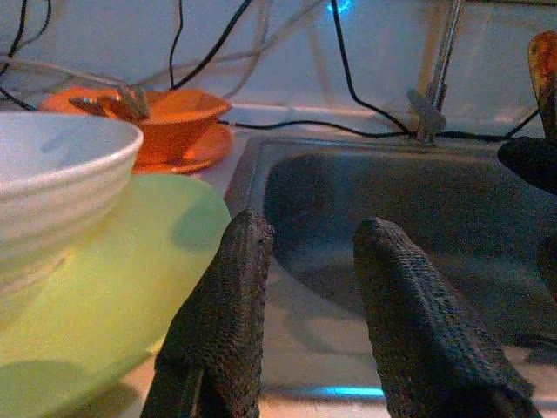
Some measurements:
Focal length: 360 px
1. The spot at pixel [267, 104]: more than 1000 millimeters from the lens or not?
No.
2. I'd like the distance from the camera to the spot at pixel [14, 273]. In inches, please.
5.5 inches.
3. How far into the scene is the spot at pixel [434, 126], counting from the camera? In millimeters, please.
485 millimeters.
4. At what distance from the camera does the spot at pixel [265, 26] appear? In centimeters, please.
50.5 centimeters.
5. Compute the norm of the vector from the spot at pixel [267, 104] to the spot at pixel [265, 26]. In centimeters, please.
11.2 centimeters.
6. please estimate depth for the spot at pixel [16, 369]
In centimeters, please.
12.7 centimeters.
